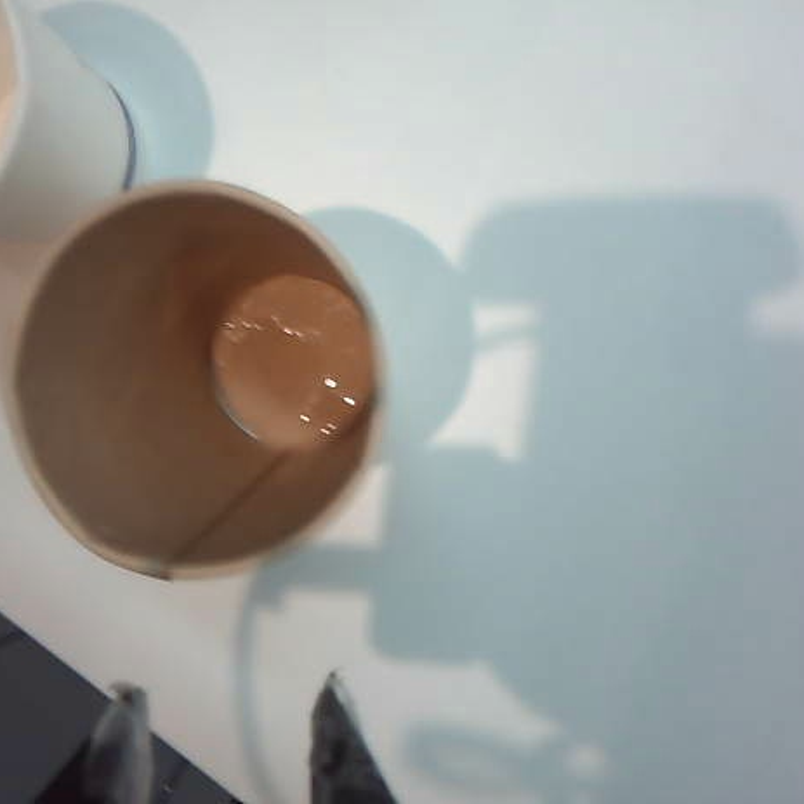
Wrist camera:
the brown cup located at (197, 379) left-right relation to gripper: left
the brown cup located at (197, 379) z-depth (cm): 23.0
